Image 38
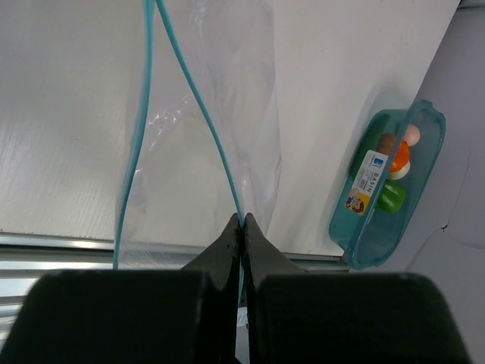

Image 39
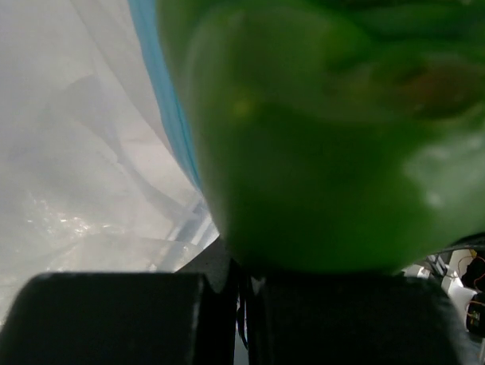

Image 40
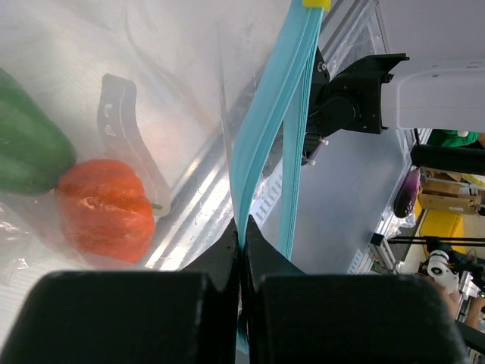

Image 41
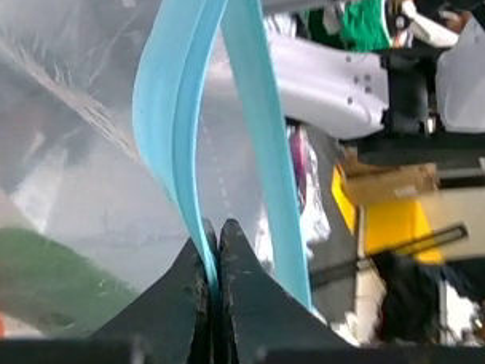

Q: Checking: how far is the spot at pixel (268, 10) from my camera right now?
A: around 76.5 centimeters
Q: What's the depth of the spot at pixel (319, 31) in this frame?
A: around 135.2 centimeters
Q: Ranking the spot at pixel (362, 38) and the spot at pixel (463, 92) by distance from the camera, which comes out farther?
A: the spot at pixel (362, 38)
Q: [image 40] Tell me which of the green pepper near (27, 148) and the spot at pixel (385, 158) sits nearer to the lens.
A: the green pepper near (27, 148)
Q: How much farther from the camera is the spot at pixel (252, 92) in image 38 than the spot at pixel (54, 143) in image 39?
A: 14.2 centimeters
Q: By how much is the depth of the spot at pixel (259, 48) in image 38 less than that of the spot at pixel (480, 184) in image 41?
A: 389.3 centimeters
